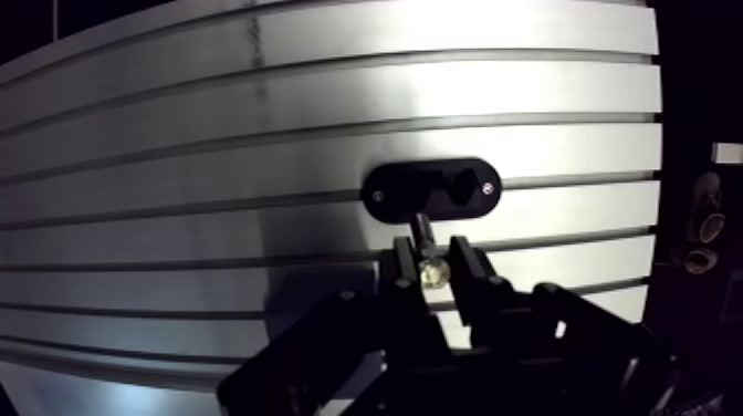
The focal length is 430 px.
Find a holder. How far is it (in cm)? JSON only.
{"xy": [431, 190], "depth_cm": 30.2}
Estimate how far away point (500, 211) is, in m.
0.317
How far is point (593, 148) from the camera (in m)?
0.298
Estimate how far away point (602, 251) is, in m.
0.320
